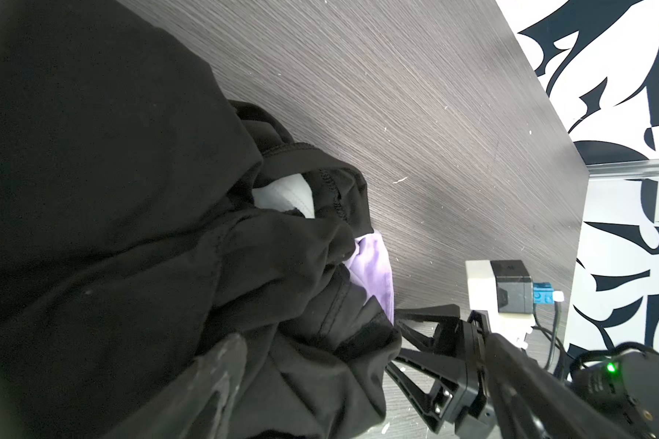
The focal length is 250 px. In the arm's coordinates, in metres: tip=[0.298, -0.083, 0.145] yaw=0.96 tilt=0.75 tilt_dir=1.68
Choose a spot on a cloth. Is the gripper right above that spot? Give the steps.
Cloth: at (367, 265)
Where the gripper would land: (264, 275)
Error right in the image ~ 0.087 m
Error up in the image ~ 0.001 m
Image right, in the arm's axes = (cos(yaw), sin(yaw)) = (cos(0.96), sin(0.96)) = (0.574, 0.819)
Image up, in the arm's axes = (-sin(yaw), cos(yaw)) = (-0.819, 0.574)
Move = error right * image right + error up * image up = 0.087 * (0.574, 0.819) + 0.001 * (-0.819, 0.574) = (0.049, 0.072) m
New position = tip + move = (0.298, -0.083) + (0.049, 0.072) = (0.347, -0.011) m
Length of the move = sqrt(0.049**2 + 0.072**2) = 0.087 m
Lined up (within 0.02 m)? 0.087 >= 0.02, so no
